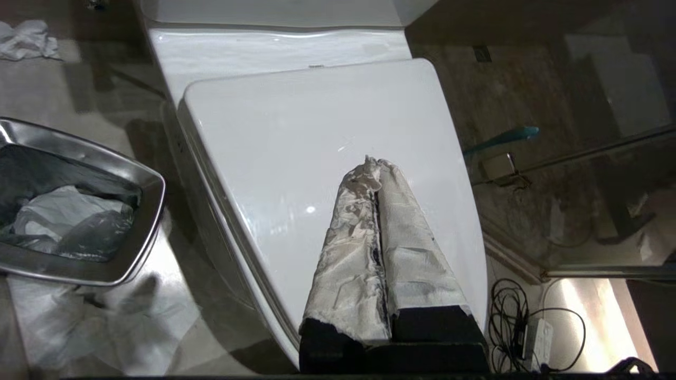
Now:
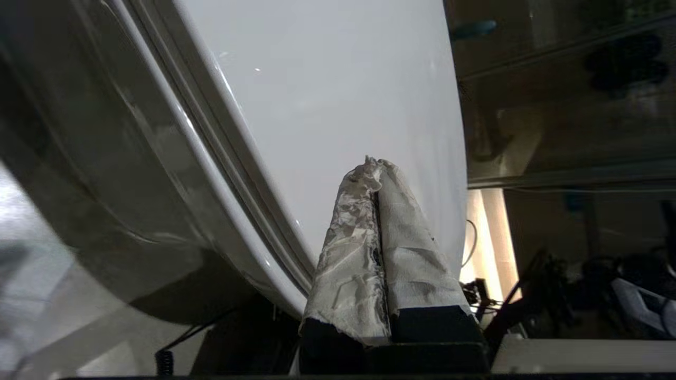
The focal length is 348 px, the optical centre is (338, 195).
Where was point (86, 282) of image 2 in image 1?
[205, 332]
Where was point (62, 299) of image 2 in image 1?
[189, 342]
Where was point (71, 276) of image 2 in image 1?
[196, 326]
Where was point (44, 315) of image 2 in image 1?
[178, 351]
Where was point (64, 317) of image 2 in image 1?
[189, 356]
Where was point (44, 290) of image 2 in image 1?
[180, 333]
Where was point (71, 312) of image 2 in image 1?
[193, 353]
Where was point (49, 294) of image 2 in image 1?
[183, 337]
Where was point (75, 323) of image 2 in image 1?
[194, 361]
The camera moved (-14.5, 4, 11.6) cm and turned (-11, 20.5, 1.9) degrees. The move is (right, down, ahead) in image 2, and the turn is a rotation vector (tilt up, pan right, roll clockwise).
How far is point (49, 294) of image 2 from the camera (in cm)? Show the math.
Match in image 1: (183, 337)
Lens distortion: small
Corrected for the turn = (183, 337) rotated by (11, -20.5, -1.9) degrees = (21, 298)
Shift in x = 21 - 49 = -28 px
Pixels from centre = 21 - 338 = -317 px
Depth = (focal length * move right - pixels from centre * move ahead) / shift = (348 * (-14.5) - (-317) * 11.6) / (-28) = (-5046 - (-3677.2)) / (-28) = -1368.8 / (-28) = 48.9 cm
